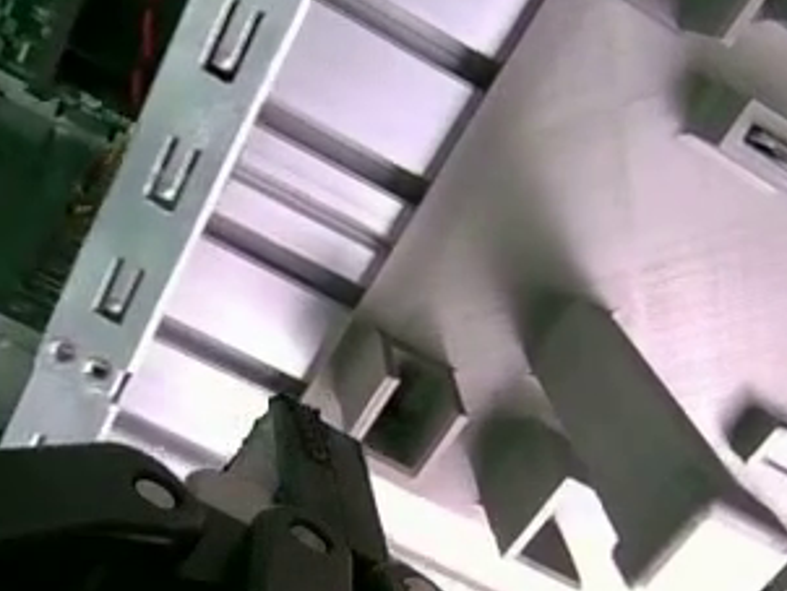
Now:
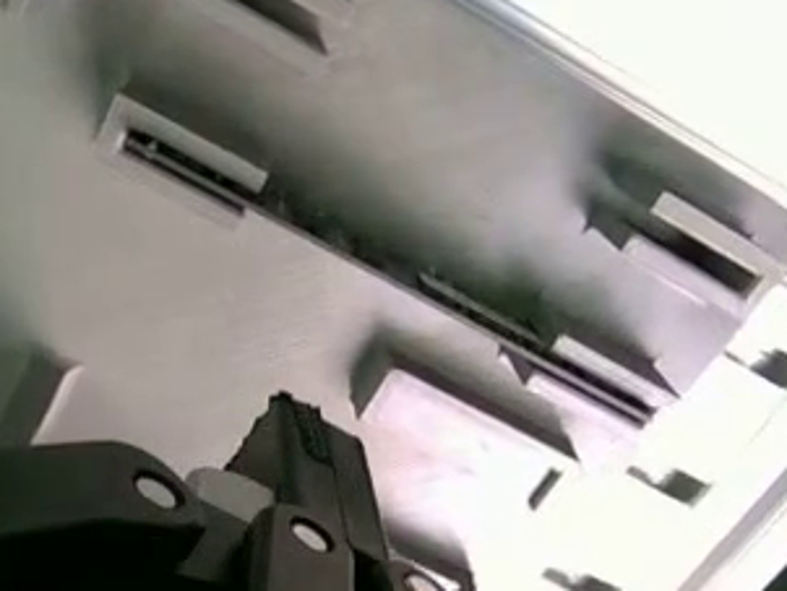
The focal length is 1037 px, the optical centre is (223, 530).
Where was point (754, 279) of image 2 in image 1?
out of view
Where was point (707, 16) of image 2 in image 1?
out of view
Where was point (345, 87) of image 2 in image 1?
out of view
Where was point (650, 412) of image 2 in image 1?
out of view
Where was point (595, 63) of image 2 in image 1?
out of view
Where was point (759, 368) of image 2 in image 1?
out of view
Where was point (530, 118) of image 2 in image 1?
out of view
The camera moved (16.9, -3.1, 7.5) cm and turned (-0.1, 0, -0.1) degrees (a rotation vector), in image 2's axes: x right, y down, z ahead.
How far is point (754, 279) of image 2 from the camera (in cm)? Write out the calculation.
Same point in image 1: out of view, so can't triangulate
Depth by eye ≈ 22.6 cm
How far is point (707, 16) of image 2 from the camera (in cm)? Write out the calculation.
Same point in image 1: out of view, so can't triangulate
Depth by eye ≈ 22.4 cm
